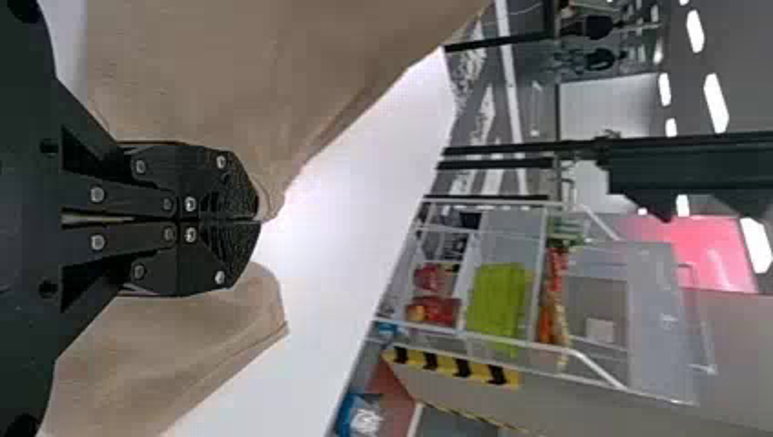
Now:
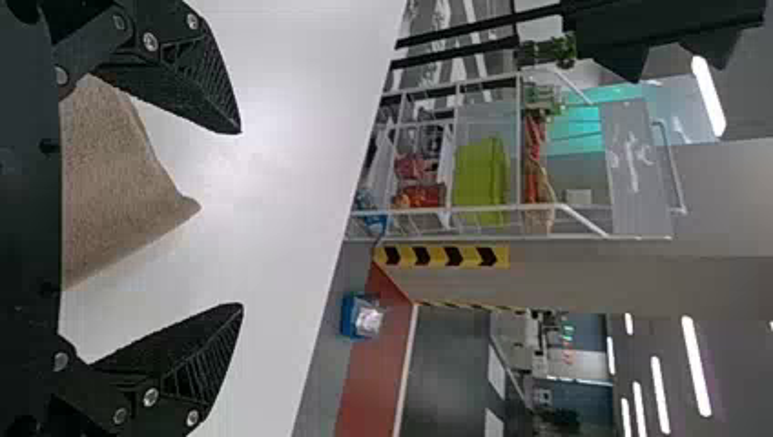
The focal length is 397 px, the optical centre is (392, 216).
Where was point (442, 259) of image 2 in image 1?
[450, 368]
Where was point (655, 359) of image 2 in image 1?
out of view
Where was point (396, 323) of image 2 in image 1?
[395, 424]
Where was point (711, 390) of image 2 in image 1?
out of view
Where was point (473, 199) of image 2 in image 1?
[485, 325]
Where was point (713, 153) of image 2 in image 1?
[746, 307]
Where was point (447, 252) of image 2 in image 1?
[457, 363]
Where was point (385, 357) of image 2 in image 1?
out of view
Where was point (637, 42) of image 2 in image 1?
[668, 188]
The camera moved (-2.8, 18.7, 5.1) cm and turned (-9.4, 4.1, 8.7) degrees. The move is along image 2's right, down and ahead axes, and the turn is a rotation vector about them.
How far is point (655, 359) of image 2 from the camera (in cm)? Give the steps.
Match in image 1: out of view, so can't triangulate
Estimated depth ≈ 707.6 cm
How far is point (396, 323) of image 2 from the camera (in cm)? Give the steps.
Match in image 1: (395, 424)
Lens distortion: small
With the camera's turn undone = (395, 424) rotated by (9.4, -4.1, -8.7) degrees = (392, 347)
Parallax in y = 347 - 323 = 24 px
Pixels from centre = 347 - 216 = 131 px
Depth = (focal length · move down - pixels from centre · move ahead) / parallax = (397 · 18.7 - 131 · 5.1) / 24 = (7423.9 - 668.1) / 24 = 6755.8 / 24 = 281.5 cm
